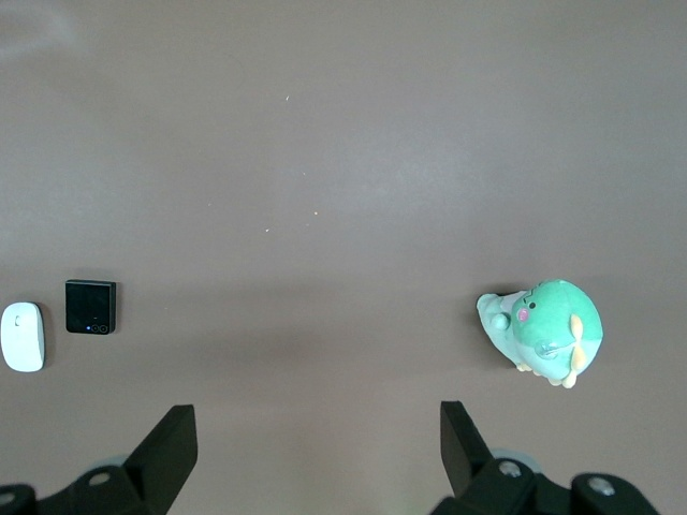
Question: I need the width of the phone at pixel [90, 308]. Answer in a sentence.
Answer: The real-world width of the phone at pixel [90, 308] is close to 0.077 m.

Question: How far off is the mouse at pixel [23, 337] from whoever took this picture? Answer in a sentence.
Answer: The distance from the camera to the mouse at pixel [23, 337] is 0.647 m.

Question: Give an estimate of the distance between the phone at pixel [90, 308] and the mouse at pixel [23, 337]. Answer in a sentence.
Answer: The distance separating the phone at pixel [90, 308] and the mouse at pixel [23, 337] is roughly 0.117 m.

